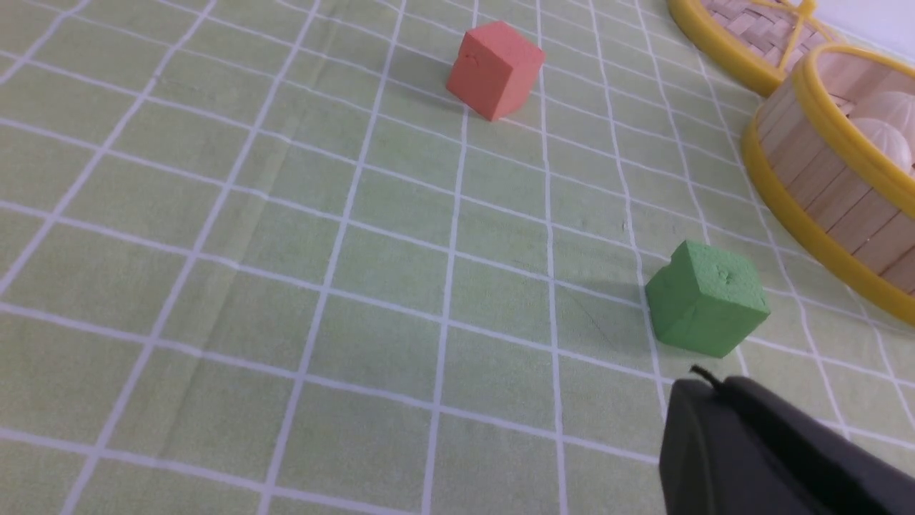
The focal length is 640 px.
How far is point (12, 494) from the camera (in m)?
0.17
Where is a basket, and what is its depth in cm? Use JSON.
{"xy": [821, 186], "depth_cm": 37.6}
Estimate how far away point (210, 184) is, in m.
0.26
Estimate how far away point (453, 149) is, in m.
0.33
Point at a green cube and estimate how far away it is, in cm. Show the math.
Position in the image: (706, 307)
Endpoints: (668, 345), (743, 257)
Apparent span = √((743 − 668)² + (345 − 257)²) = 116 px
Real span ≈ 5.2 cm
Distance = focal length × real span ÷ apparent span = 640 × 5.2 ÷ 116 = 28.7 cm
